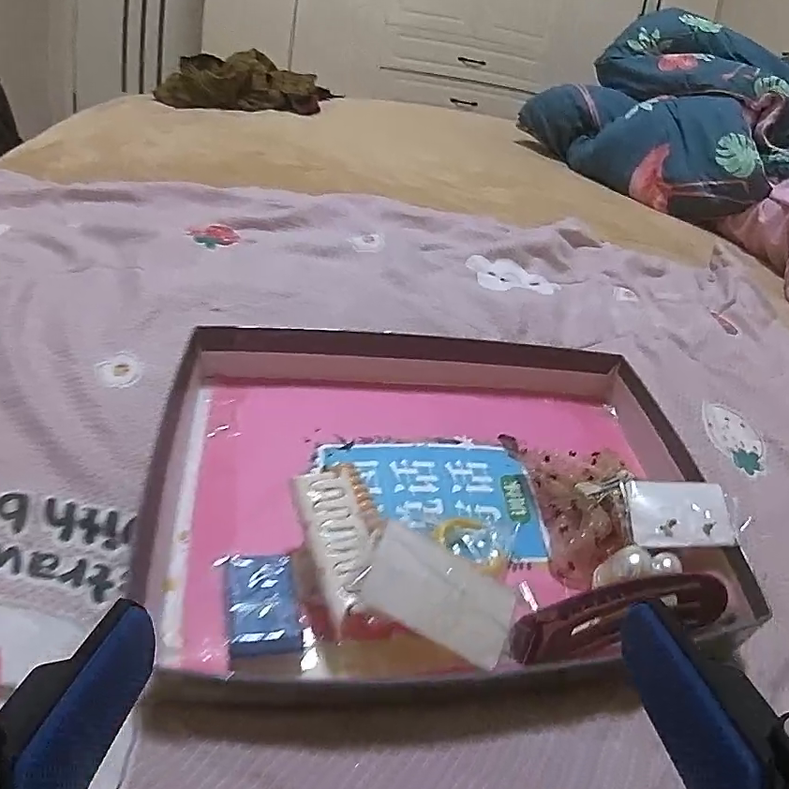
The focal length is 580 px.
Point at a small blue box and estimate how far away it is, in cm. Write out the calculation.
Position in the image: (257, 586)
Endpoints: (226, 608), (296, 602)
Size in pixels = √((296 − 226)² + (608 − 602)²) = 70 px
Physical size ≈ 2.9 cm
Distance = focal length × physical size / size in pixels = 580 × 2.9 / 70 = 24.0 cm
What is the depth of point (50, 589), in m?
0.233
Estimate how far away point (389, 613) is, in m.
0.217
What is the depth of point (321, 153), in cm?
87.3
